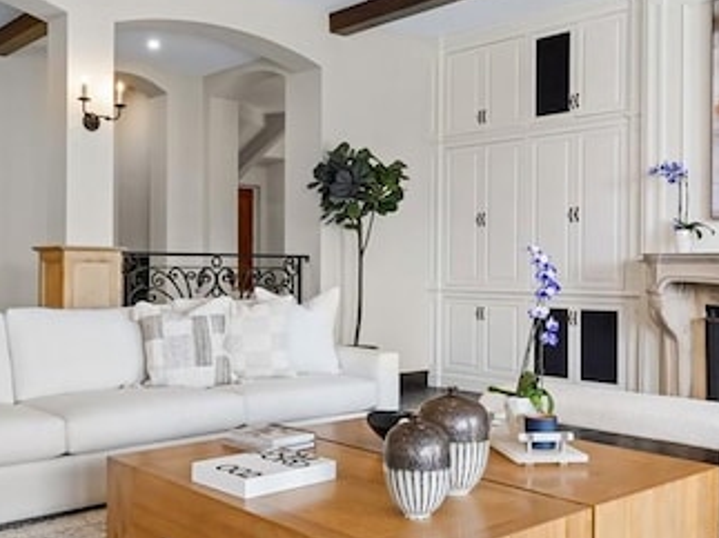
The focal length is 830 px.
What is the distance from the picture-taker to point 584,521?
210 centimetres

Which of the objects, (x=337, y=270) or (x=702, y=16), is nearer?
(x=702, y=16)

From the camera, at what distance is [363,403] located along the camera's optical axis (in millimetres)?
4256

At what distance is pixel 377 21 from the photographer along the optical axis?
6.02 m

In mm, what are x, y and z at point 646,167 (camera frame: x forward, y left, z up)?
(5560, -1870, 663)

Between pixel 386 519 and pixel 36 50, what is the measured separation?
240 inches

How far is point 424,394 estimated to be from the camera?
6.51 metres

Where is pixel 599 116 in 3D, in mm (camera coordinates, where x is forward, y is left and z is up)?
(5839, -1649, 1051)

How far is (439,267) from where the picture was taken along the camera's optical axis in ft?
22.6

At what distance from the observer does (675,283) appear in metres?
5.32

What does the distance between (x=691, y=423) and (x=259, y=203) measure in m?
8.55

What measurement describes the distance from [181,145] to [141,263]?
4.68ft

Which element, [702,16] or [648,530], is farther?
[702,16]

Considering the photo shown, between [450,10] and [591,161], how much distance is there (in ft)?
5.01

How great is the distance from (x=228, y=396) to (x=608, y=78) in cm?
366

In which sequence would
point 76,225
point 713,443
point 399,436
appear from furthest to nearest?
point 76,225, point 713,443, point 399,436

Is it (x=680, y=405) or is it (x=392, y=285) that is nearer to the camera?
(x=680, y=405)

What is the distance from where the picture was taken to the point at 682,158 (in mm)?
5401

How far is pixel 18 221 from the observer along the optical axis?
22.3 feet

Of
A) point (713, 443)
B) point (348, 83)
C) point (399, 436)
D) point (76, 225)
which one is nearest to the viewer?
point (399, 436)

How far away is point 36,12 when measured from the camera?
491cm

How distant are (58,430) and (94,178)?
230 cm

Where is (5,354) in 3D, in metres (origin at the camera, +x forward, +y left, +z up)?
(3.47, 1.51, -0.37)
